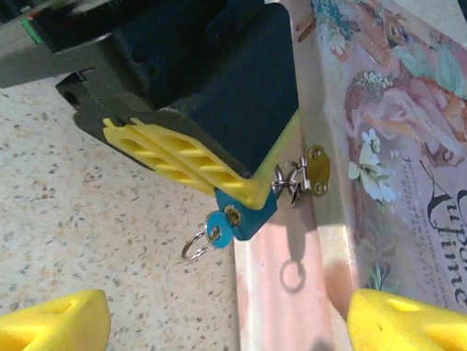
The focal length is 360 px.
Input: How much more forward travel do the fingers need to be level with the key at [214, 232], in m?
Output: 0.048 m.
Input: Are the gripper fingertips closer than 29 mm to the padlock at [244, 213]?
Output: No
